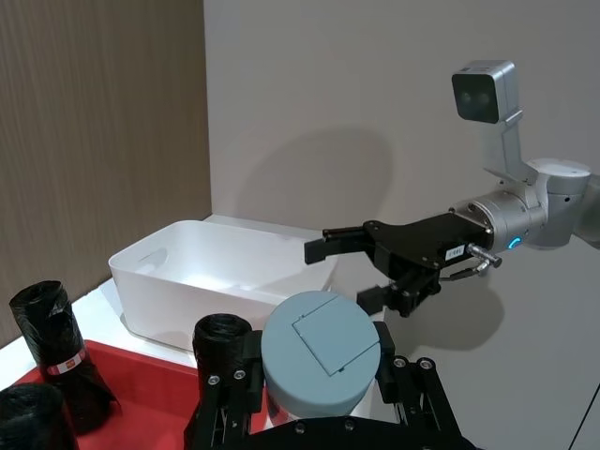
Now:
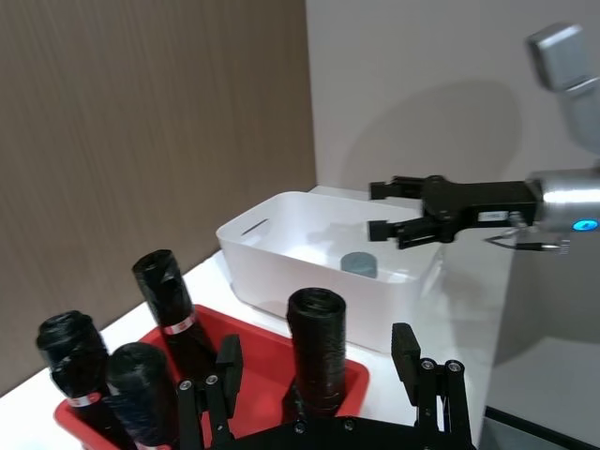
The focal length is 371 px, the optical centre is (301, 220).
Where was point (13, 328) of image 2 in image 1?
out of view
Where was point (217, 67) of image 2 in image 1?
[113, 90]
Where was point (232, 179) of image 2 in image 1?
[123, 205]
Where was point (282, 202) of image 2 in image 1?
[179, 230]
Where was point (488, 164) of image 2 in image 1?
[368, 199]
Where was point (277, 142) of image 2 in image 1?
[173, 169]
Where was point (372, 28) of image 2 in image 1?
[269, 70]
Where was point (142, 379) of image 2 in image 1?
[34, 422]
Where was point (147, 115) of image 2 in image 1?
[29, 133]
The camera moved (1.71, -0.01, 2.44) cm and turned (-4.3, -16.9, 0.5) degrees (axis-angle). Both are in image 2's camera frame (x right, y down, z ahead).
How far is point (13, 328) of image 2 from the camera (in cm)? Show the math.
In image 1: out of view, so can't triangulate
Depth ≈ 42.8 cm
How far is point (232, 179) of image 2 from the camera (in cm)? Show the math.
In image 1: (123, 205)
Lens distortion: small
Without the rotation = (123, 205) rotated by (4.3, 16.9, -0.5) degrees = (243, 180)
Parallax in x = 243 - 232 = 11 px
Pixels from centre = 243 - 301 = -58 px
Depth = (focal length * move right - pixels from centre * move ahead) / parallax = (371 * 1.71 - (-58) * 2.44) / 11 = (634.41 - (-141.52)) / 11 = 775.93 / 11 = 70.5 cm
